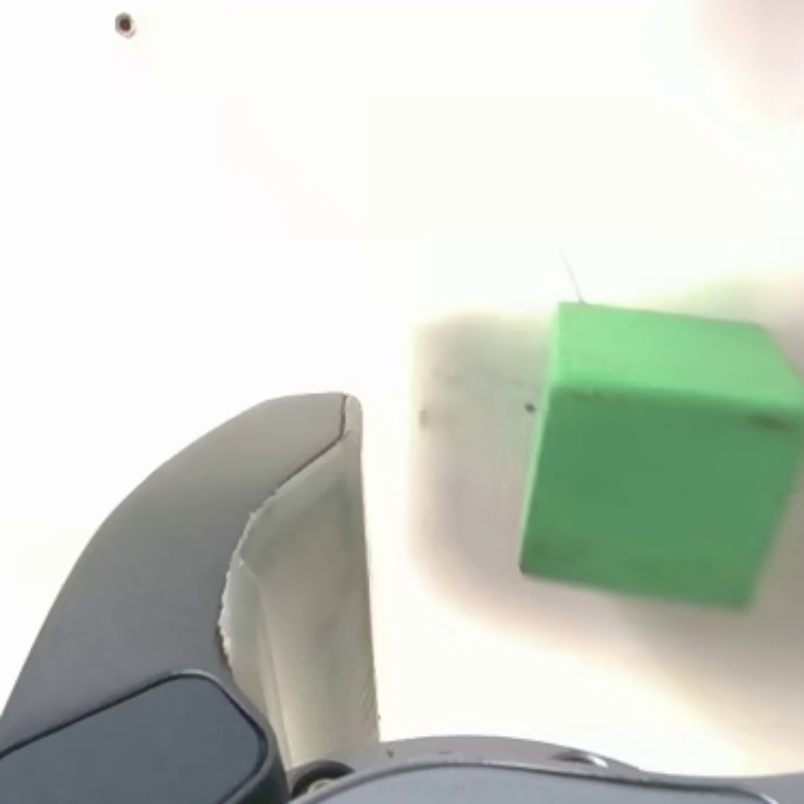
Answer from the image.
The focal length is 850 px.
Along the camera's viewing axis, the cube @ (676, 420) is 0.134 m out.
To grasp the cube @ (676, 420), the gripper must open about 0.041 m.
